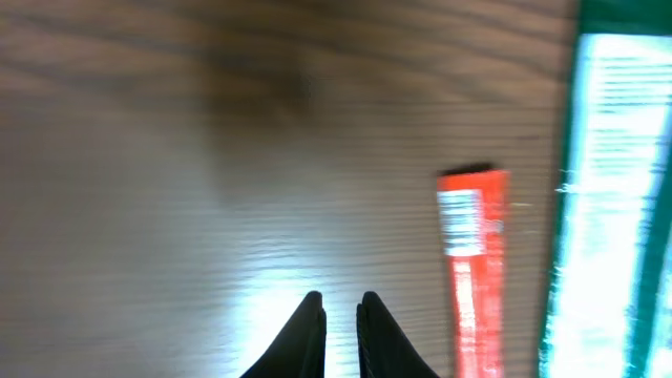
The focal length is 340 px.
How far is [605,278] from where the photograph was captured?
0.666 feet

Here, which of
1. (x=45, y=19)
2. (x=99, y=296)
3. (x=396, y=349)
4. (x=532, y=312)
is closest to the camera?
(x=396, y=349)

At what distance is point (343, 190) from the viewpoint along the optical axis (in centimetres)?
16.2

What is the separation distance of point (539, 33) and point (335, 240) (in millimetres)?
144

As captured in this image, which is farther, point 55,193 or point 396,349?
point 55,193

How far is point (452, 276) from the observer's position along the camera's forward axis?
181mm

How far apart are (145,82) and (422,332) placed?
181 mm

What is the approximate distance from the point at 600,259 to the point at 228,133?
0.714ft

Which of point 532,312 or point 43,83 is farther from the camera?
point 532,312

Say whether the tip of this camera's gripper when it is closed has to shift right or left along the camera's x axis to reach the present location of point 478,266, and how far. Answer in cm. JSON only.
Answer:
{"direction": "right", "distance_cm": 7.1}

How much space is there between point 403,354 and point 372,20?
13.8 cm

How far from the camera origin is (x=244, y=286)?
0.161 meters

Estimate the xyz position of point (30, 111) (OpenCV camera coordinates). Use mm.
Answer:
(-119, -30, 131)

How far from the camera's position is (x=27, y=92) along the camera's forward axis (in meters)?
0.129

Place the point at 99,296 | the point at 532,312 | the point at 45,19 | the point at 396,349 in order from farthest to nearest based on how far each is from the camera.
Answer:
the point at 532,312
the point at 99,296
the point at 45,19
the point at 396,349

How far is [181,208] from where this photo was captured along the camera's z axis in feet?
0.488

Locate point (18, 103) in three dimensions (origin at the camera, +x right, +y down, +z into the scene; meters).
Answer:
(-0.123, -0.033, 0.129)

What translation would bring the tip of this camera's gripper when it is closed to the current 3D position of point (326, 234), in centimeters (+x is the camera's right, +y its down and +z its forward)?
(-0.5, -1.2, 6.9)

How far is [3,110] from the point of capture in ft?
0.422

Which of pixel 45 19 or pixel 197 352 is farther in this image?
pixel 197 352

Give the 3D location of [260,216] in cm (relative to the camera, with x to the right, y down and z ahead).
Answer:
(-3.6, 1.2, 15.7)

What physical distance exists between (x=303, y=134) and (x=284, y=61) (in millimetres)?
32

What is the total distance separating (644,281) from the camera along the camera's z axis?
205 mm

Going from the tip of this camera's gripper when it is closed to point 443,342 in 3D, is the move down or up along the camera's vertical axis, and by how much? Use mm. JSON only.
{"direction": "down", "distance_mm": 52}

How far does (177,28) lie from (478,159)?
5.88 inches

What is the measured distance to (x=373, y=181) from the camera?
16.5cm

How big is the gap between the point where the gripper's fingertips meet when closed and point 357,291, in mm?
81
